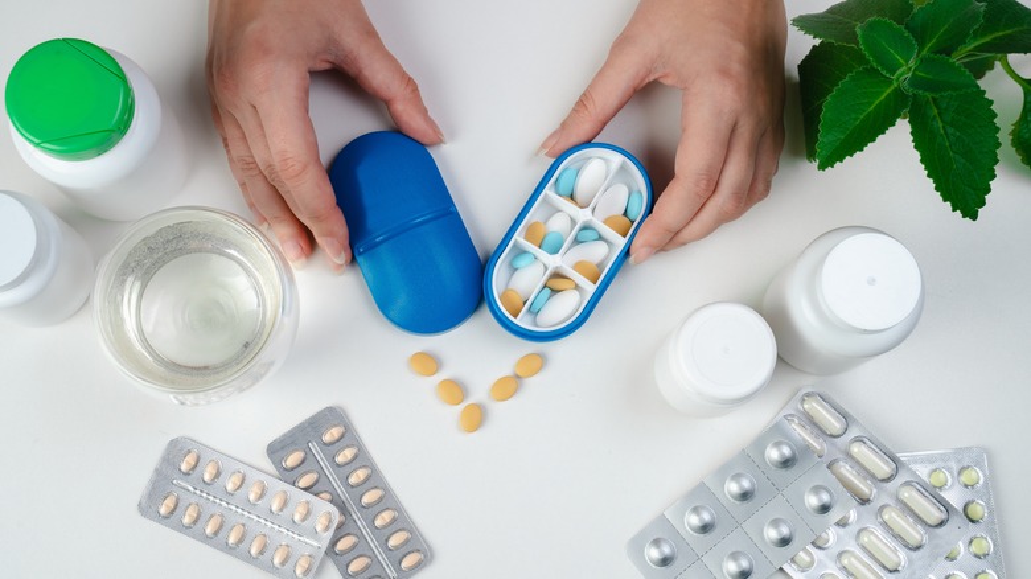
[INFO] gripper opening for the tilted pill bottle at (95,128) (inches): 2.1
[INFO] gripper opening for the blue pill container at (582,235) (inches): 1.9
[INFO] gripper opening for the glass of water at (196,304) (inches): 3.1
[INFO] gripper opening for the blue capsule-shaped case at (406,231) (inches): 1.8
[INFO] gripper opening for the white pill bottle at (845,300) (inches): 2.0
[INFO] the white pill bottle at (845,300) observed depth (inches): 19.5
